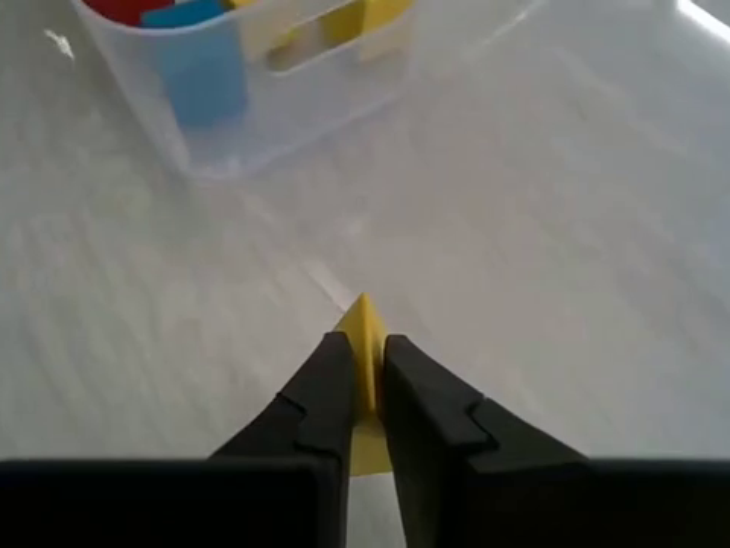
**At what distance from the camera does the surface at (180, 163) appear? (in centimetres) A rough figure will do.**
20 centimetres, roughly.

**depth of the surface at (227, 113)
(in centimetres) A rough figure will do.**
Looks like 20 centimetres.

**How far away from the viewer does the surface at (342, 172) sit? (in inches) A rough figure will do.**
The surface at (342, 172) sits about 8 inches away.

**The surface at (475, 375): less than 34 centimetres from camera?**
yes

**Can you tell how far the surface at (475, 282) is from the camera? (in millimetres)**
Its depth is about 190 millimetres.

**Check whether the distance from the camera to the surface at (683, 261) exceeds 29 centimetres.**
no

